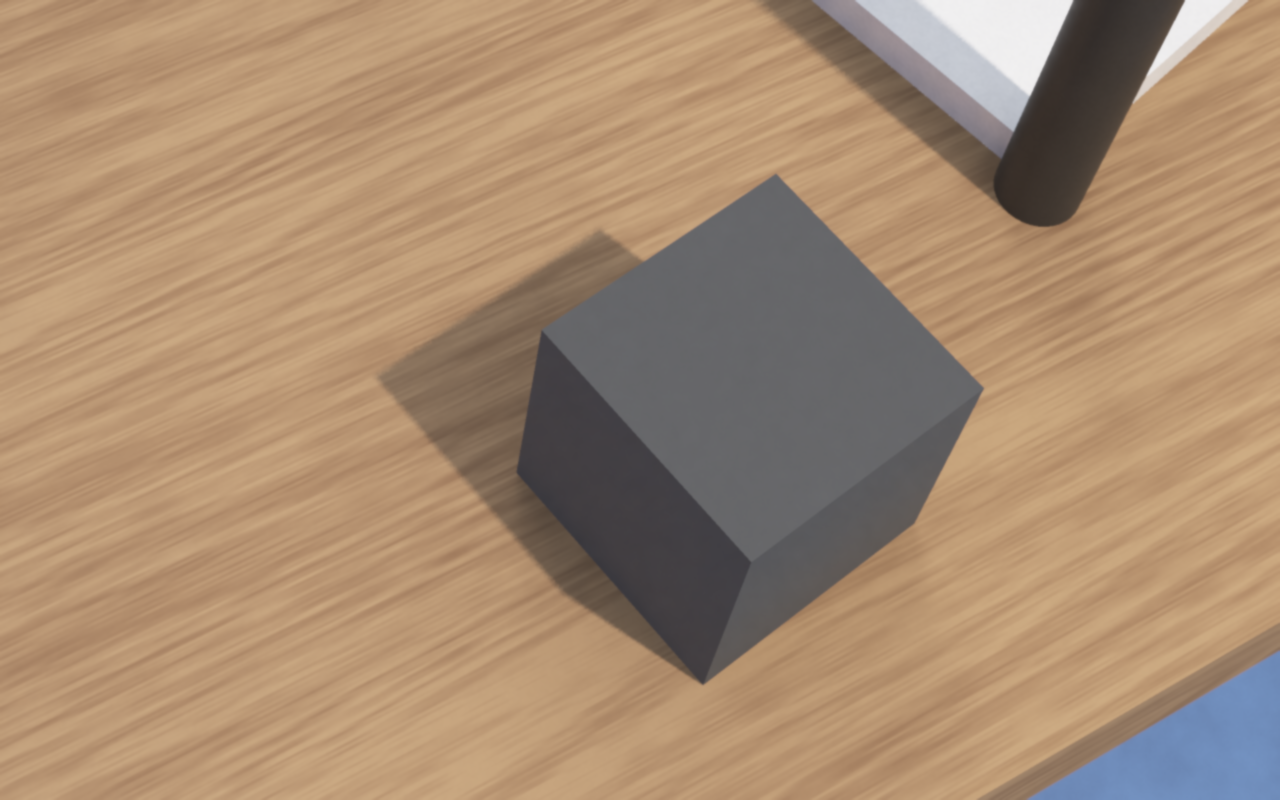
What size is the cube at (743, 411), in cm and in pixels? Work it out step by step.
True span ≈ 6.4 cm
Opposite edges: (585, 551), (886, 287)
Apparent span = √((886 - 585)² + (551 - 287)²) = 400 px
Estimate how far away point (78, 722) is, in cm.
36.1
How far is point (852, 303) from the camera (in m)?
0.358
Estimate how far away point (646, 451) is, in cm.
34.3
